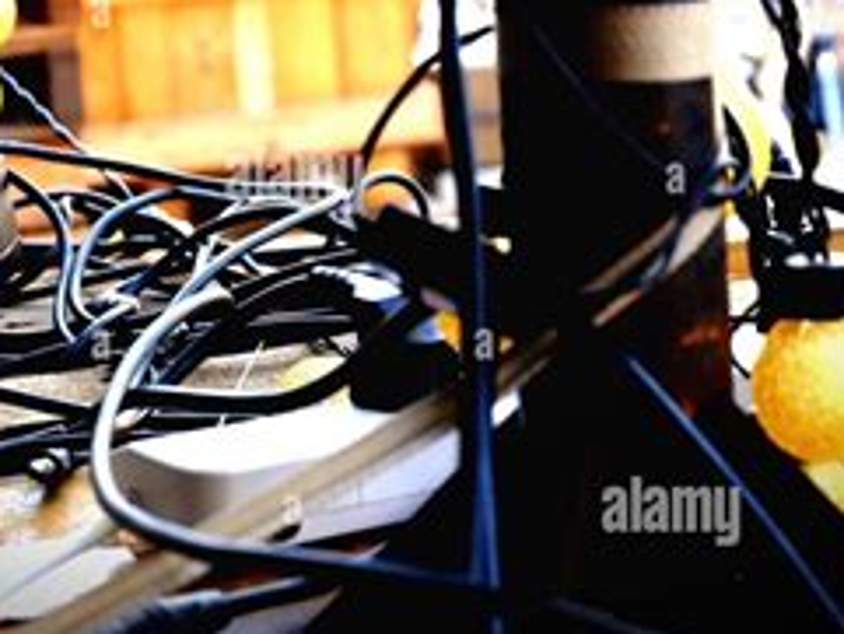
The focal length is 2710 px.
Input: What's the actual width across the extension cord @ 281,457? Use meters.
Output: 0.046
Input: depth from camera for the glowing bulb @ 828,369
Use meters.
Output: 0.920
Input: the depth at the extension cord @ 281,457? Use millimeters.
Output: 973
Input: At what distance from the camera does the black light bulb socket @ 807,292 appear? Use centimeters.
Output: 92.4
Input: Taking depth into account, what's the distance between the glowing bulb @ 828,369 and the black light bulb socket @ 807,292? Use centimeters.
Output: 2.7
